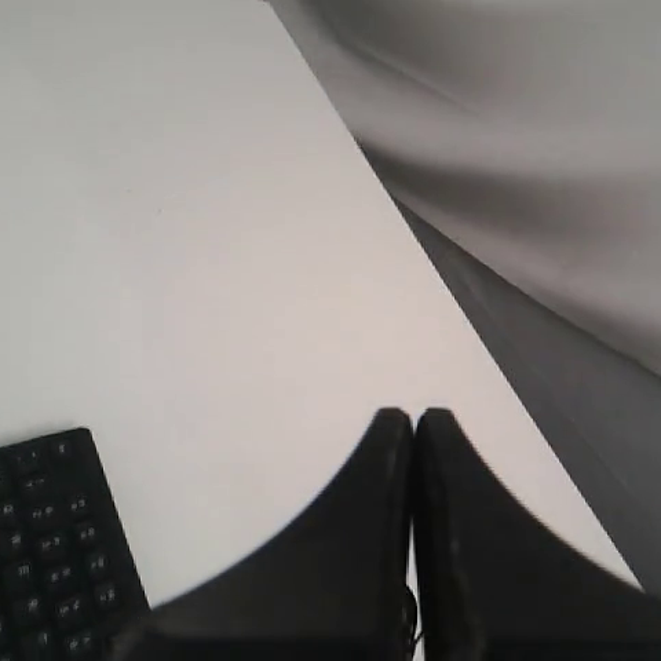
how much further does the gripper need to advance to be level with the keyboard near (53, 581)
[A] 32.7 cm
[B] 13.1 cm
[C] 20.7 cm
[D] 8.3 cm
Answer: [C] 20.7 cm
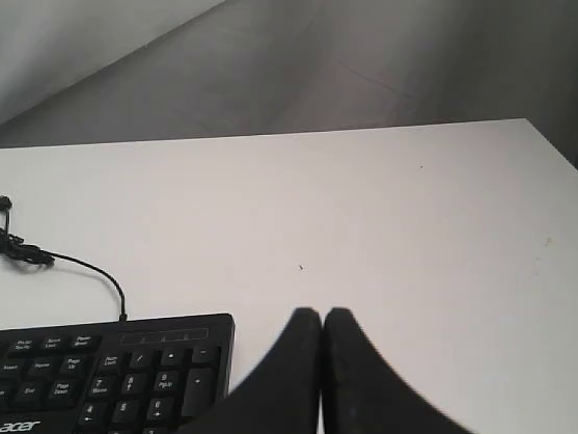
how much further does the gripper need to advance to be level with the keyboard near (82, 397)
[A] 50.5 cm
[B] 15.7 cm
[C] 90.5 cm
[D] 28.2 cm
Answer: [B] 15.7 cm
